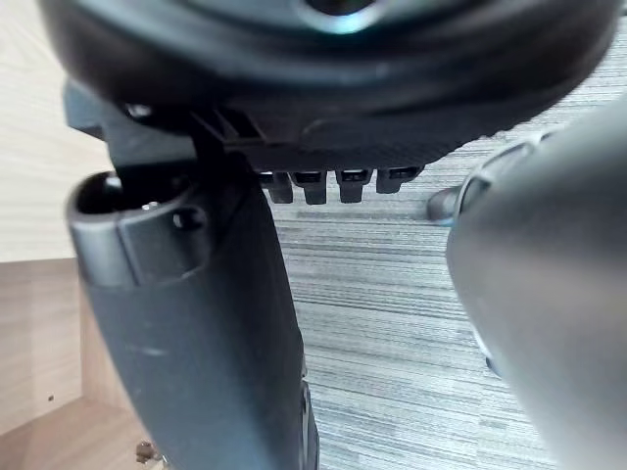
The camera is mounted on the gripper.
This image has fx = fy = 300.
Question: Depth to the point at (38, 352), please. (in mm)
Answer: 643 mm.

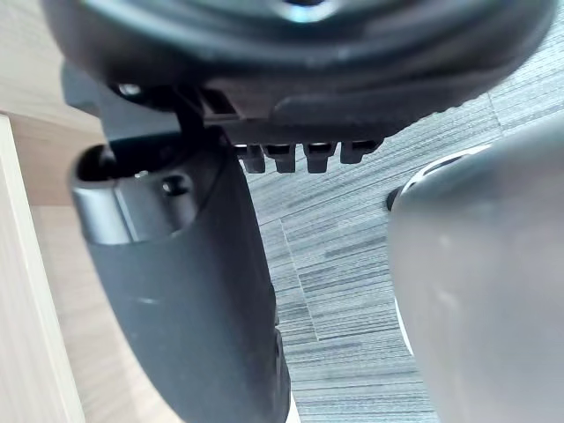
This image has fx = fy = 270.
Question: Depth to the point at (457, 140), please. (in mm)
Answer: 537 mm.

